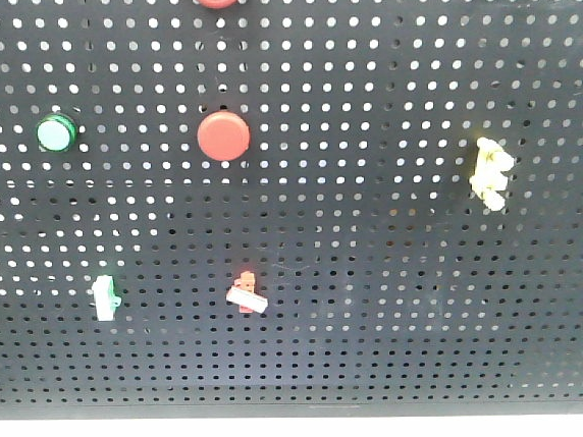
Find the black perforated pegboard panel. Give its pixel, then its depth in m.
(165, 181), 0.410 m
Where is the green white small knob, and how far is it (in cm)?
(107, 301), 44.4 cm
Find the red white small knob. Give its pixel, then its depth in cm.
(243, 293), 44.8 cm
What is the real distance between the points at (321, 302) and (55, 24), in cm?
32.2
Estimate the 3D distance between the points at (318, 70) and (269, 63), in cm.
3.7
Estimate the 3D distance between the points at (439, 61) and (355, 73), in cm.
6.4
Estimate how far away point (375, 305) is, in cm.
47.3
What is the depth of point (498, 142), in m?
0.403
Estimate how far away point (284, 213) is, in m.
0.428
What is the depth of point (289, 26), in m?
0.361
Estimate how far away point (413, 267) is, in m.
0.454
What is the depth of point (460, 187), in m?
0.424
